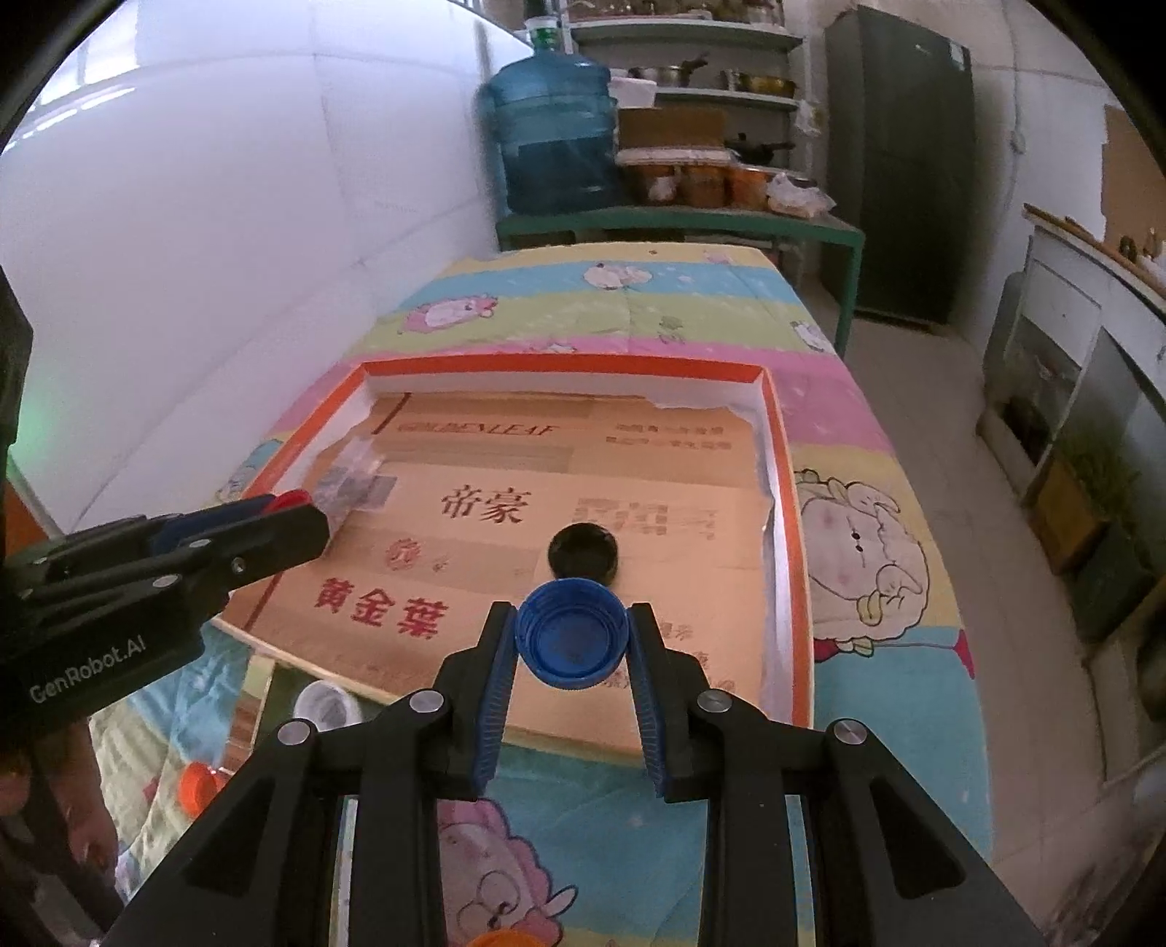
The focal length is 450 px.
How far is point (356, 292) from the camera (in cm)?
45.7
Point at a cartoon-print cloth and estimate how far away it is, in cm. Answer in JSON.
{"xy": [861, 583], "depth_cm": 18.0}
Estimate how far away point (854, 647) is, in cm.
15.8
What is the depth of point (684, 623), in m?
0.176
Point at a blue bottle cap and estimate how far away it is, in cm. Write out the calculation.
Position in the image: (573, 638)
Opposite edges: (572, 578), (572, 690)
Apparent size = 690 - 578 = 112 px
Physical size: about 3.1 cm
Distance = focal length * physical size / apparent size = 450 * 3.1 / 112 = 12.5 cm
